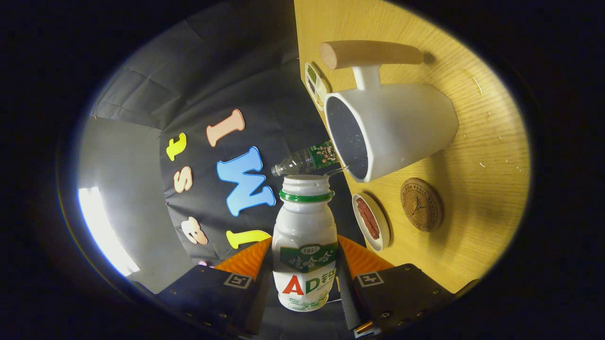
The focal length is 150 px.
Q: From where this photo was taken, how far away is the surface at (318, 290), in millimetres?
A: I'd estimate 102mm.
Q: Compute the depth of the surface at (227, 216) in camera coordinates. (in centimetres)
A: Depth: 79.8cm.
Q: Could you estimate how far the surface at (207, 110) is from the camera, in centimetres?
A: Depth: 78.8cm.
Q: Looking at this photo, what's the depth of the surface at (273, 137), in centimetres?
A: I'd say 78.0cm.
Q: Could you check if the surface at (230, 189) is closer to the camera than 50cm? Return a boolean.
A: False
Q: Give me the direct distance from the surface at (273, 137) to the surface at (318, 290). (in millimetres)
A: Straight line: 786mm.
